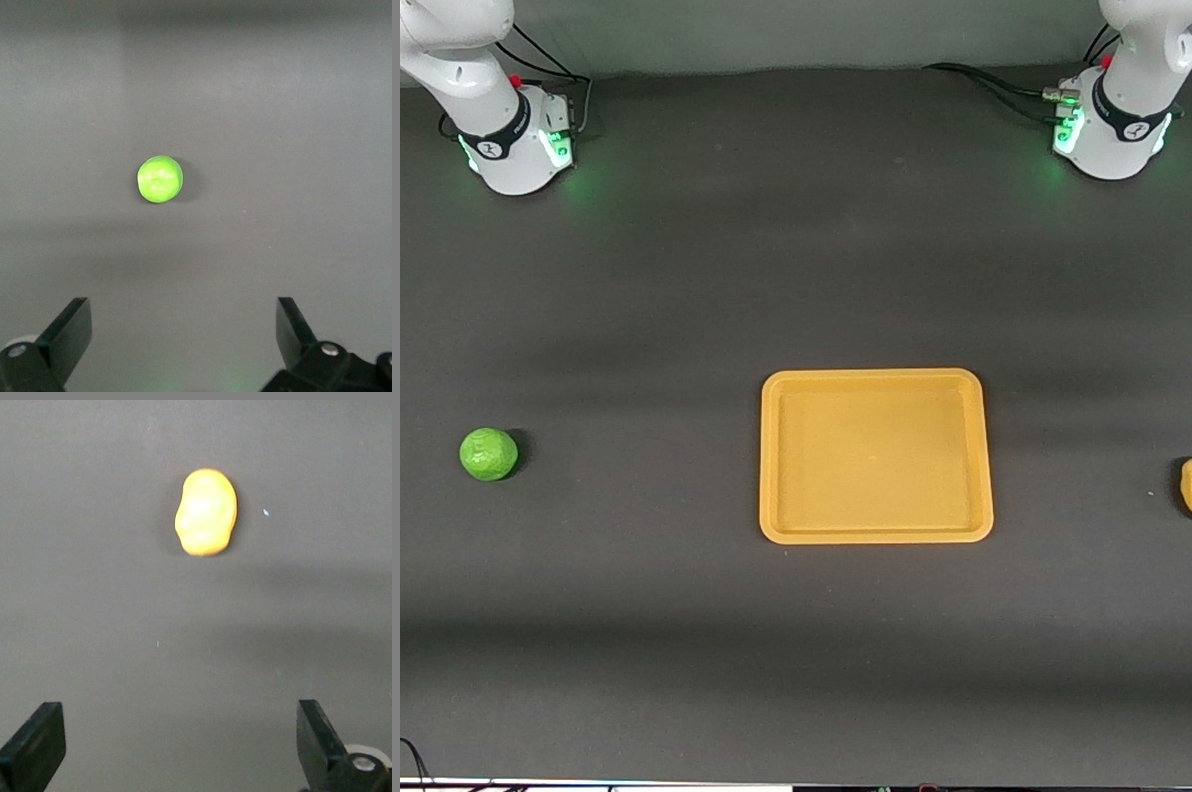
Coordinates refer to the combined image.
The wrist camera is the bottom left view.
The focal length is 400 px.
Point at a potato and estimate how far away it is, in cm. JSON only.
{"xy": [206, 511], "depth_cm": 42.5}
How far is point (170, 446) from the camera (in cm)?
45.8
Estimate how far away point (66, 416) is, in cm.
45.7
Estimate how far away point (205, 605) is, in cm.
50.2
